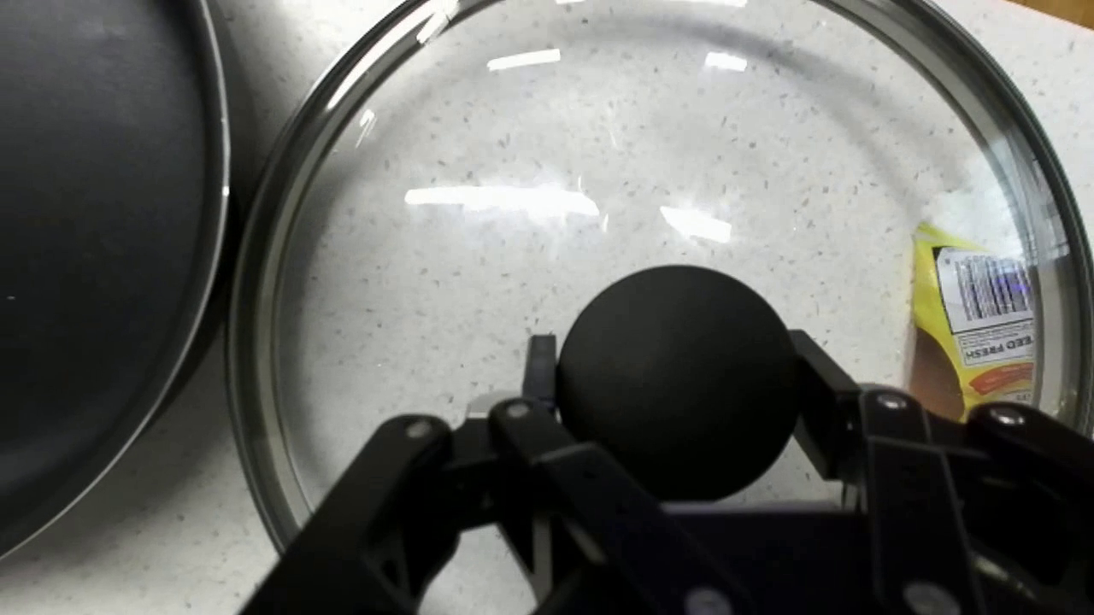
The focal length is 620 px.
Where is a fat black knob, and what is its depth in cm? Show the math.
Location: (679, 377)
Opposite edges: (588, 305), (780, 452)
Size in the image = sqrt((780 - 588)^2 + (452 - 305)^2) = 242 px
Actual size: about 5.6 cm
Distance = focal length * actual size / size in the image = 620 * 5.6 / 242 = 14.3 cm
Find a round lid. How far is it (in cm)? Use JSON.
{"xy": [547, 248], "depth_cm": 24.3}
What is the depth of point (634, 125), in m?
0.242
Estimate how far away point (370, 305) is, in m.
0.239
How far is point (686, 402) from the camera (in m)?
0.145
